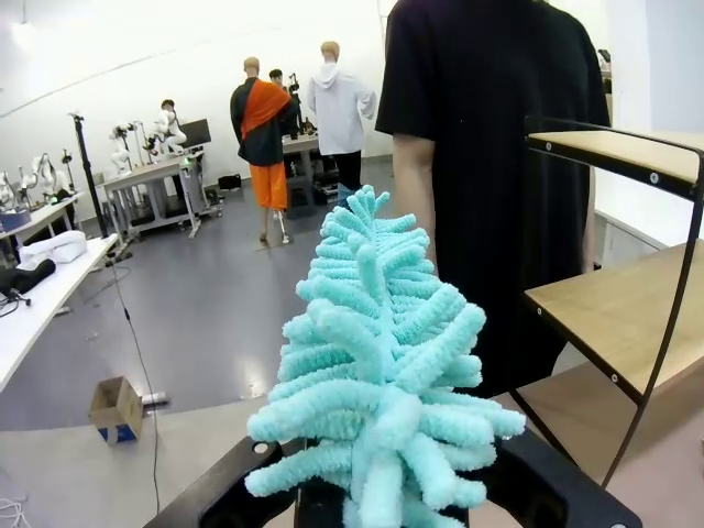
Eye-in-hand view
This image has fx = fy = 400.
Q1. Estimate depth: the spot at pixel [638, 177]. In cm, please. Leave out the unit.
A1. 23.0

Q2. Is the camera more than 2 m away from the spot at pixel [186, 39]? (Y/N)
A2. Y

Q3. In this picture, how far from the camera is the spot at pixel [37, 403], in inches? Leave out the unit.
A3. 74.7

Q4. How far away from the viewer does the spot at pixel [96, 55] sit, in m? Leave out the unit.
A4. 4.572

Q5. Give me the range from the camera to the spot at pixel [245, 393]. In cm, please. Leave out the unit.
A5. 191.8

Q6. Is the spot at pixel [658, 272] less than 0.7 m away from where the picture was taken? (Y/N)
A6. Y

